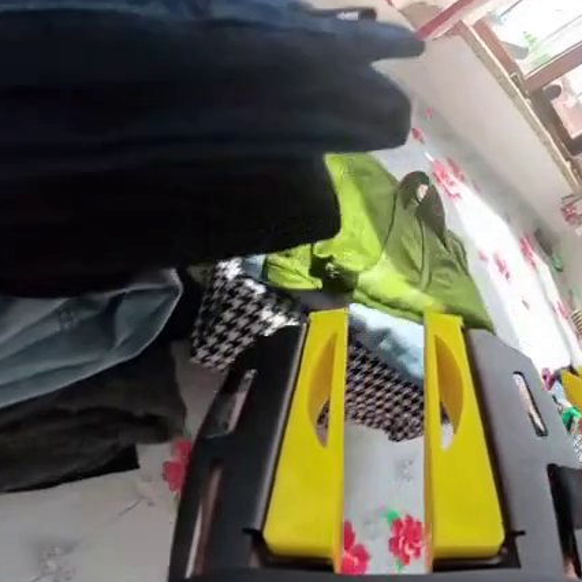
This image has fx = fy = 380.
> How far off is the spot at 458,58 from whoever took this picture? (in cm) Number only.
120.1
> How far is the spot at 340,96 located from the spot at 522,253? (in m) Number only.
1.701
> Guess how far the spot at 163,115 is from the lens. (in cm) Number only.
15.6
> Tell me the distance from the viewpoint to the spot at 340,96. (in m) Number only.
0.194
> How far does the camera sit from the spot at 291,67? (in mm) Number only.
173
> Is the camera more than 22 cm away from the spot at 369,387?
yes
